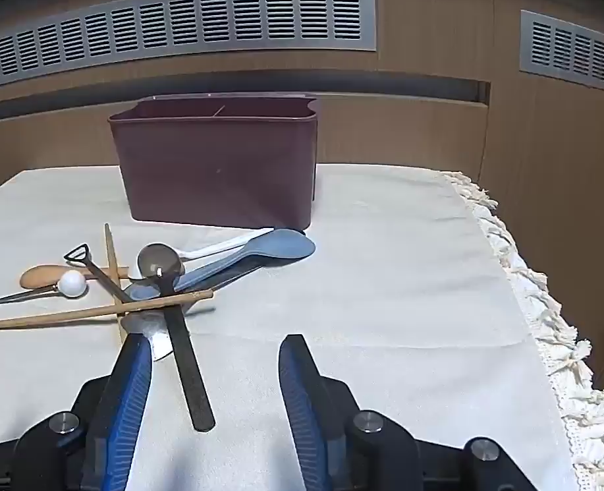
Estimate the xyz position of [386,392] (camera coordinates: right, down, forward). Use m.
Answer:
(0.051, 0.082, 0.219)

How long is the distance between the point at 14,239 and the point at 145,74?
0.819 feet

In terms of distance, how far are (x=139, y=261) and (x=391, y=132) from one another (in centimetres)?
33.4

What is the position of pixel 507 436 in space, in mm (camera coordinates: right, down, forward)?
(120, 103, 188)

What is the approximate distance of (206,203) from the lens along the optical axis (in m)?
0.355

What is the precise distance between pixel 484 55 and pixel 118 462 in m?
0.517

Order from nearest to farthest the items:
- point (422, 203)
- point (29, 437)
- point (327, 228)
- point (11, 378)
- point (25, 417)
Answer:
point (29, 437)
point (25, 417)
point (11, 378)
point (327, 228)
point (422, 203)

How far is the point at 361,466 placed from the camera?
0.235 ft

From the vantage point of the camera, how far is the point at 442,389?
8.66 inches

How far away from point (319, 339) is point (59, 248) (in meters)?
0.250

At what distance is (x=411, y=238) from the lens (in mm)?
354

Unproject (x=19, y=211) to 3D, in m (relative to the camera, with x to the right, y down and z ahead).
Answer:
(-0.318, -0.039, 0.380)

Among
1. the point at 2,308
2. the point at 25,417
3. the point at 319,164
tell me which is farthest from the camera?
the point at 319,164

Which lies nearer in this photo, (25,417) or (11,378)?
(25,417)

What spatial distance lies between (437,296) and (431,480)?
230mm

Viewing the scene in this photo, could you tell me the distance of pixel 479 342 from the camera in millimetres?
249

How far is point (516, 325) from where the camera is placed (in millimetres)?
259

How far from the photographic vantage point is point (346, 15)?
0.403 meters

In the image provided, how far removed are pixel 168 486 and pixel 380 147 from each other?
16.84 inches

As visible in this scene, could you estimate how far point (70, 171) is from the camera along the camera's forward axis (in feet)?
1.561

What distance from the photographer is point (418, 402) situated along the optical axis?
0.213 m

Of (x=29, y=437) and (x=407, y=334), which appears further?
(x=407, y=334)

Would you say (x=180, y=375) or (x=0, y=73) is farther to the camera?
(x=0, y=73)
